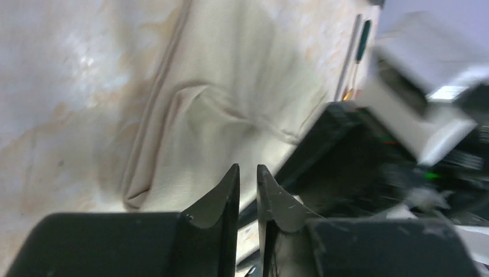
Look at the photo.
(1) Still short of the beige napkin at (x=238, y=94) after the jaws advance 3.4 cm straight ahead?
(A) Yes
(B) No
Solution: A
